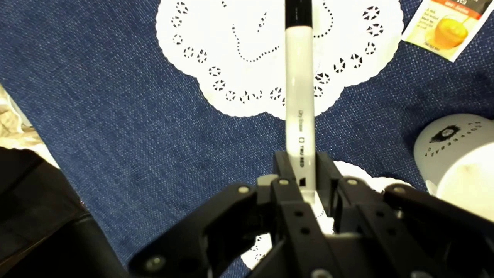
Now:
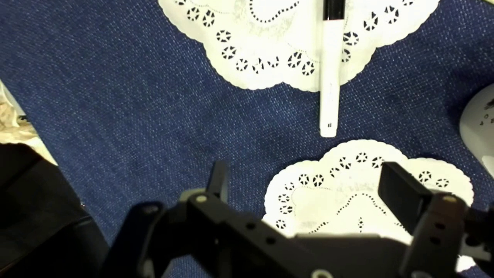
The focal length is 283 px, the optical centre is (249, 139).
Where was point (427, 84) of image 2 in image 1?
[386, 116]
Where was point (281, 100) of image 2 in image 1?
[264, 125]
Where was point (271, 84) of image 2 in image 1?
[256, 113]
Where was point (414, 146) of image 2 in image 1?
[377, 167]
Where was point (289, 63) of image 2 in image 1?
[271, 96]
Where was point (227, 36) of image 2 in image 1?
[218, 71]
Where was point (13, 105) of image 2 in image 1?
[17, 113]
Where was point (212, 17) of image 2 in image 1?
[205, 56]
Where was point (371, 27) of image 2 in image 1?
[340, 70]
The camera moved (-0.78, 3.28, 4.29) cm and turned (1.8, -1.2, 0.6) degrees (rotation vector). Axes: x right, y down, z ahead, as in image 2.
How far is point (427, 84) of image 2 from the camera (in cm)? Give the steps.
Match in image 1: (386, 116)
Lens distortion: small
With the camera's turn undone = (386, 116) rotated by (-1.8, 1.2, -0.6) degrees = (393, 123)
Parallax in y = 123 - 84 = 39 px
Pixels from centre = 123 - 139 = -16 px
Depth = (focal length · move down - pixels from centre · move ahead) / parallax = (283 · 3.28 - (-16) · 4.29) / 39 = (928.24 - (-68.64)) / 39 = 996.88 / 39 = 25.6 cm
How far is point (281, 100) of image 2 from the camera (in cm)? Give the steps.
Match in image 1: (264, 125)
Lens distortion: small
With the camera's turn undone = (264, 125) rotated by (-1.8, 1.2, -0.6) degrees = (270, 134)
Parallax in y = 134 - 100 = 34 px
Pixels from centre = 134 - 139 = -5 px
Depth = (focal length · move down - pixels from centre · move ahead) / parallax = (283 · 3.28 - (-5) · 4.29) / 34 = (928.24 - (-21.45)) / 34 = 949.69 / 34 = 27.9 cm
